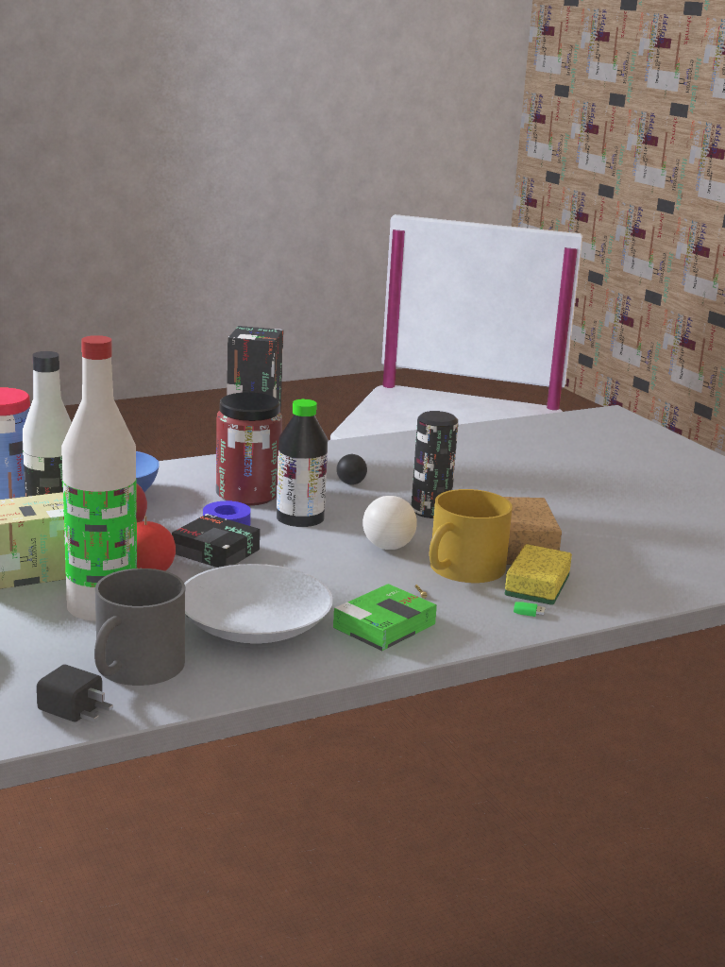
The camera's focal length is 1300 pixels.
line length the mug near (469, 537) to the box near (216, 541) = 1.0 ft
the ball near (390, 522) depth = 5.1 ft
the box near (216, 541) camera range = 5.0 ft
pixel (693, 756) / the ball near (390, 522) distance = 3.8 ft
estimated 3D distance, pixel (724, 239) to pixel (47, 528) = 9.6 ft
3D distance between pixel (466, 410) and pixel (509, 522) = 4.4 ft
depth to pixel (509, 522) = 5.0 ft
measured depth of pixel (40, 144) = 12.6 ft
